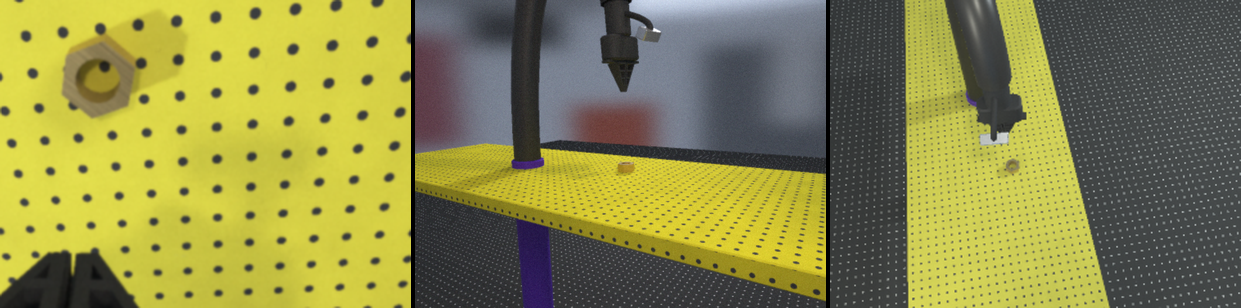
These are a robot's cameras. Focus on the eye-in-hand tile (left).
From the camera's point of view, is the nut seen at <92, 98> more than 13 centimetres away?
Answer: Yes
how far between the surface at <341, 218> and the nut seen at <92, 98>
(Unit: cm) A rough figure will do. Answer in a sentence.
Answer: The surface at <341, 218> and the nut seen at <92, 98> sit about 18 centimetres from each other.
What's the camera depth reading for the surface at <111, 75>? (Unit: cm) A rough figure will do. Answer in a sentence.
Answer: Measured from the camera, the surface at <111, 75> is 31 centimetres away.
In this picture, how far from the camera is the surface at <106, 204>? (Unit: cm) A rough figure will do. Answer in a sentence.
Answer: In camera coordinates, the surface at <106, 204> has a depth of 34 centimetres.
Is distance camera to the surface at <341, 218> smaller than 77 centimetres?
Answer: Yes
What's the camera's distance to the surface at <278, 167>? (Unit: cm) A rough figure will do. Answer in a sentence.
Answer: The surface at <278, 167> appears at a camera distance of 35 centimetres.
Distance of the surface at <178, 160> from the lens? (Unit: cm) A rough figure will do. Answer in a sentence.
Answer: The camera sees the surface at <178, 160> at a depth of 34 centimetres.
